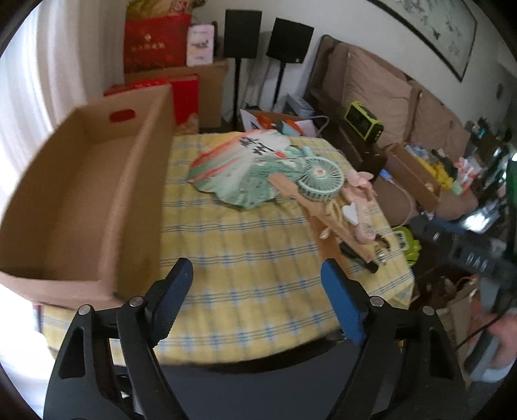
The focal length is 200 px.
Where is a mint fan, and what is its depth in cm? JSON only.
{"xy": [322, 181], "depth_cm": 31.6}
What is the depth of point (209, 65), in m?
0.567
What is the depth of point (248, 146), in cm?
37.8
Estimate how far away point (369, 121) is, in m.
0.545
